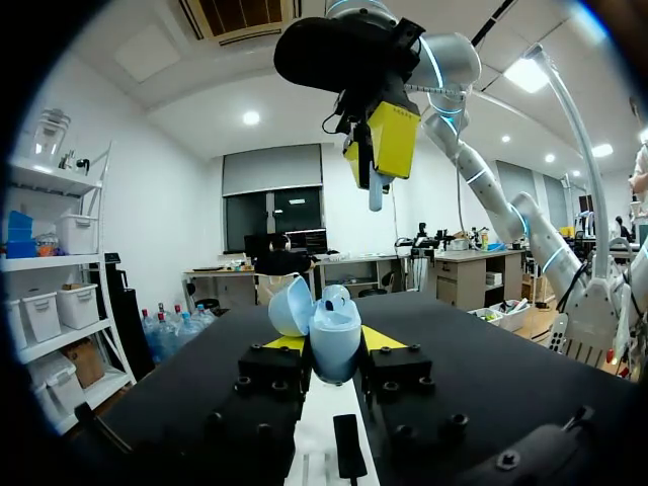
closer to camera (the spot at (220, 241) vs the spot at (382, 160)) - the spot at (382, 160)
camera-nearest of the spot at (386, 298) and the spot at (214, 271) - the spot at (386, 298)
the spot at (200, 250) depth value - 269 centimeters
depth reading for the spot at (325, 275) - 283 centimeters
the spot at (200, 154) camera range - 261 centimeters
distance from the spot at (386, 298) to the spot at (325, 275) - 216 centimeters
